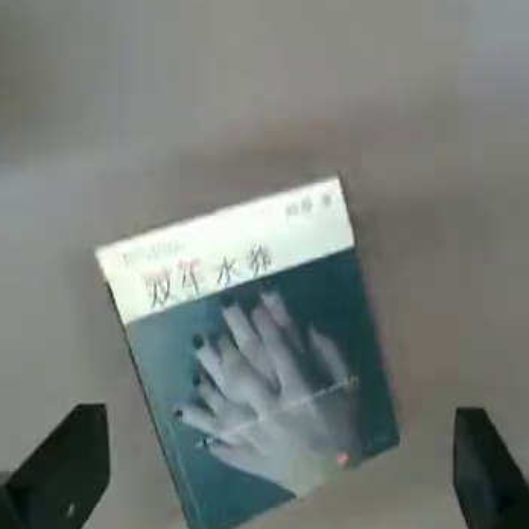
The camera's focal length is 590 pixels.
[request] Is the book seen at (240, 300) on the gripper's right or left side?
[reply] Left.
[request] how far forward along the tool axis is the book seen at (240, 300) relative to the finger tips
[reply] About 239 millimetres.
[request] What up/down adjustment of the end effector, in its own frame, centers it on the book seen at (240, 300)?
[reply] Down: 31 millimetres.
